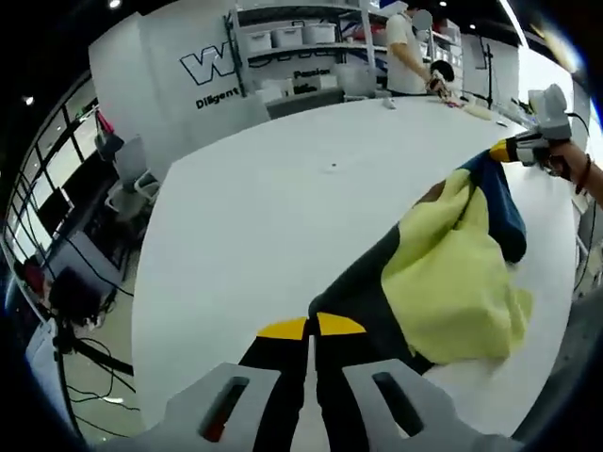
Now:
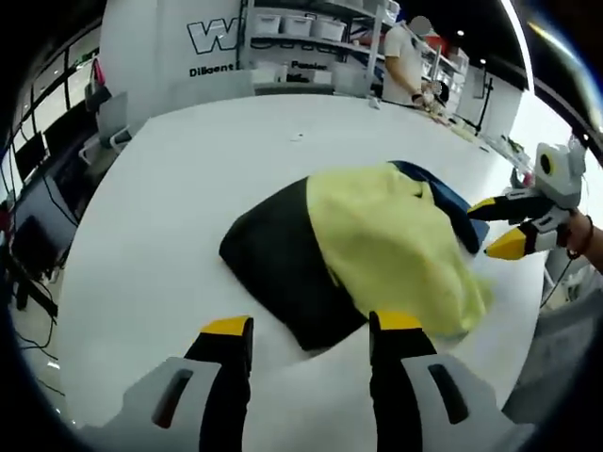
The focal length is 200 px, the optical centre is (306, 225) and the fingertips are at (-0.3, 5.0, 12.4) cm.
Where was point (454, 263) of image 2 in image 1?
[506, 297]
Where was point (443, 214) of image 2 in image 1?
[497, 245]
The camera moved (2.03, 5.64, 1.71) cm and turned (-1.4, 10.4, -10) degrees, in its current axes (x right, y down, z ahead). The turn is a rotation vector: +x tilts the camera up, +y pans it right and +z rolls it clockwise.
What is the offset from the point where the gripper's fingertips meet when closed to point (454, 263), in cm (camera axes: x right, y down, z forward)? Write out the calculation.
Same point in image 1: (506, 297)
Lens distortion: too large to triangulate
Depth by eye ≈ 14.9 cm
Right of the camera ≈ 14.1 cm
Down from the camera ≈ 3.6 cm
From the fingertips = (right, down, depth) − fingertips = (14.1, 3.6, 14.9) − (-0.3, 5.0, 12.4) = (14.4, -1.4, 2.5) cm
If I closed now, would that point be between the fingertips? no
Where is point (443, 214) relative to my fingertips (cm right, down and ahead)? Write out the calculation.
Same point in image 1: (497, 245)
Lens distortion: too large to triangulate
Depth by eye ≈ 18.3 cm
Right of the camera ≈ 15.2 cm
Down from the camera ≈ -1.3 cm
From the fingertips = (right, down, depth) − fingertips = (15.2, -1.3, 18.3) − (-0.3, 5.0, 12.4) = (15.5, -6.3, 5.9) cm
If I closed now, would that point be between the fingertips? no
